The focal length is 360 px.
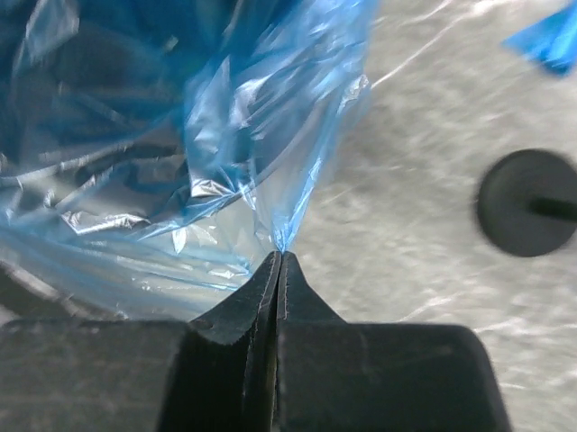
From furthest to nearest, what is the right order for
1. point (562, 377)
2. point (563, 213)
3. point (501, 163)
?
point (562, 377)
point (501, 163)
point (563, 213)

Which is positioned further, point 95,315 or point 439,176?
point 95,315

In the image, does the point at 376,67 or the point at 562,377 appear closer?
the point at 376,67

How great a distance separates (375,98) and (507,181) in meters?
0.154

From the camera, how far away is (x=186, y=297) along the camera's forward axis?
1.293ft

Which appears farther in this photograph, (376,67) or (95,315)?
(95,315)

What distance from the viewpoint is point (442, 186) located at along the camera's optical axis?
0.365 metres

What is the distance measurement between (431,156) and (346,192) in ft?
0.306

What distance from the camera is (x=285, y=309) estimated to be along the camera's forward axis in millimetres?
86

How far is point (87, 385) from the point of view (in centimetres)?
3.0

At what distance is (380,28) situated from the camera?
13.61 inches

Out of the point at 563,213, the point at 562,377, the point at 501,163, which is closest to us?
the point at 563,213

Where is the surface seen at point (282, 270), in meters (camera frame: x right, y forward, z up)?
(-0.004, 0.119, -0.019)

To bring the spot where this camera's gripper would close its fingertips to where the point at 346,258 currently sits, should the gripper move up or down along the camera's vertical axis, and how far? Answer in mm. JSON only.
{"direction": "down", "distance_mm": 30}

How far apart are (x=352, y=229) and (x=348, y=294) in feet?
0.240

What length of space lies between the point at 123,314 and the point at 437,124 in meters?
0.401

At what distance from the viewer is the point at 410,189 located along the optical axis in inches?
14.49

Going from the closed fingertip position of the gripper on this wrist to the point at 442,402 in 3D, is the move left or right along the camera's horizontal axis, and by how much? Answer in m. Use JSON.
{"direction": "right", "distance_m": 0.018}

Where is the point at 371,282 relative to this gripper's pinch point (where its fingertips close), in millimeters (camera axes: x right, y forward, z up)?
(89, 237, -56)

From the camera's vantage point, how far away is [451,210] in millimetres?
369

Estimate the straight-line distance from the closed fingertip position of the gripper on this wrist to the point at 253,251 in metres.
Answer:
0.240

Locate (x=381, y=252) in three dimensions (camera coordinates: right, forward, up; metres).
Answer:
(0.093, 0.380, -0.041)

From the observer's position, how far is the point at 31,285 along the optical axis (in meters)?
0.412

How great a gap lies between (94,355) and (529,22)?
436mm

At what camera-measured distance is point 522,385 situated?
15.48 inches

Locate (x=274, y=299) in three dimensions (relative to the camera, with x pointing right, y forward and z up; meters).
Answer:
(-0.006, 0.096, -0.023)

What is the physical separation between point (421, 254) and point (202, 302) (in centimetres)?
24.5
